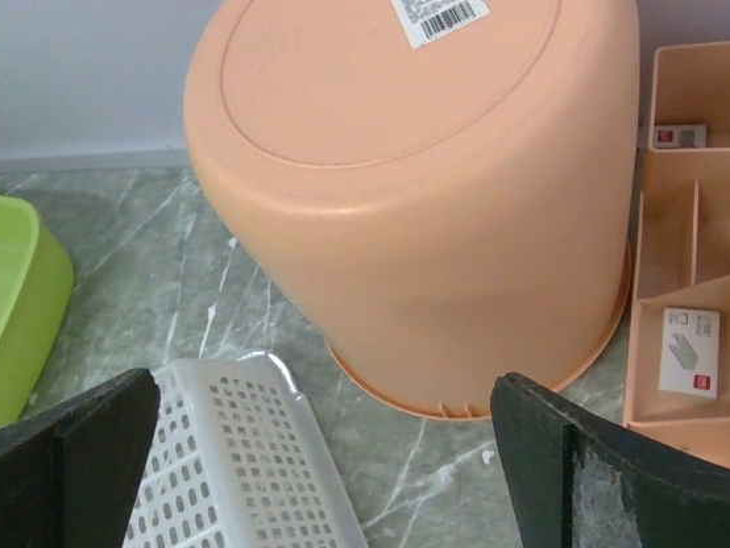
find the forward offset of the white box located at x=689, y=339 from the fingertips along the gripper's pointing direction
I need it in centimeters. 12.8cm
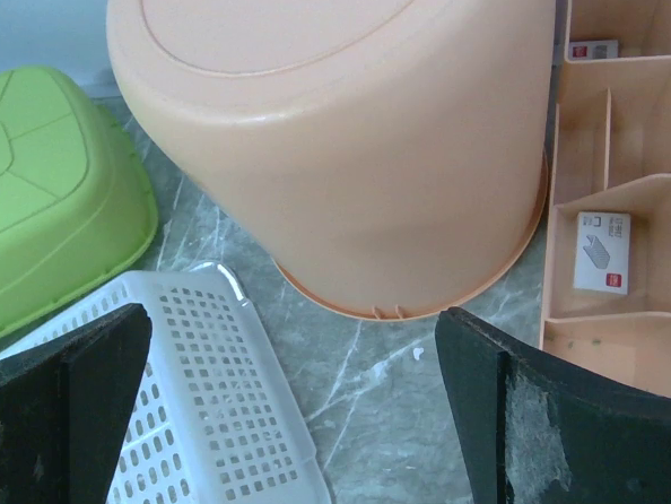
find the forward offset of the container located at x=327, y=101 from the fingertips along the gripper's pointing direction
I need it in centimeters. 7.2cm
